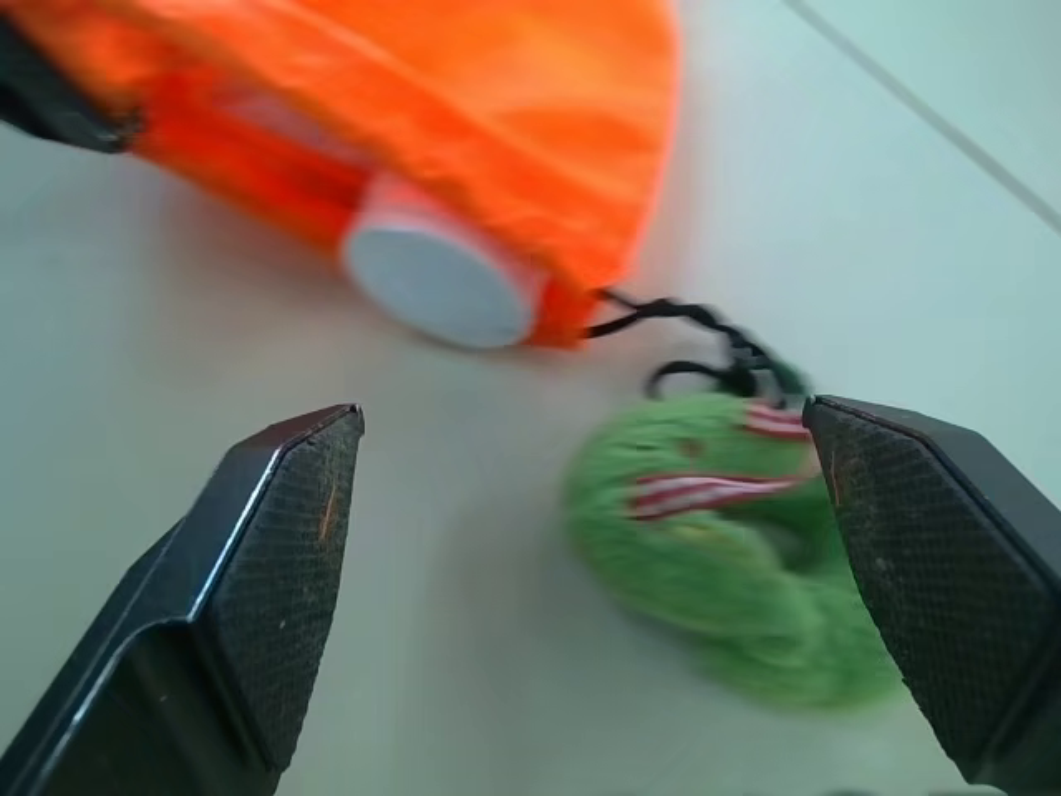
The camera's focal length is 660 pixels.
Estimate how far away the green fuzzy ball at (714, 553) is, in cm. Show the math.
Physical size ≈ 5.9 cm
Opposite edges: (656, 401), (771, 702)
Size in pixels = sqrt((771 - 656)^2 + (702 - 401)^2) = 322 px
Depth = focal length * physical size / size in pixels = 660 * 5.9 / 322 = 12.1 cm
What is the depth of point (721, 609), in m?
0.116
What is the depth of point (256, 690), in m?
0.063
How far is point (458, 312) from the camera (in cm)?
14.7
